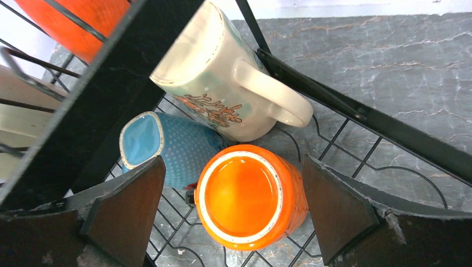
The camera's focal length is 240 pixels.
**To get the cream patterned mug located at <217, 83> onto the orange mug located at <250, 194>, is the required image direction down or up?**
down

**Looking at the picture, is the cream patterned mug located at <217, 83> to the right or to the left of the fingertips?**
left

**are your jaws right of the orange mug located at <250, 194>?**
nope

